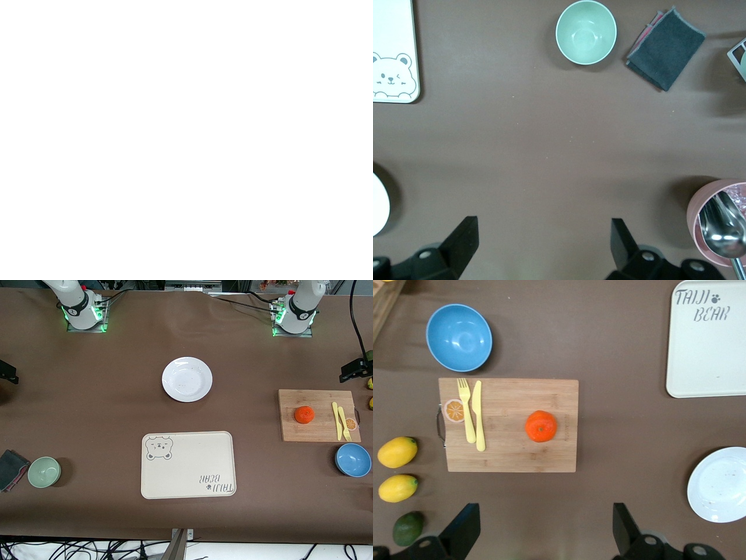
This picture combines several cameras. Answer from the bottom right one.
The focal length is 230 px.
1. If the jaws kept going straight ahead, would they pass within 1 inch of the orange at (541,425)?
Nope.
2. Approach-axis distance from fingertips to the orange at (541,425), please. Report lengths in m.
0.340 meters.
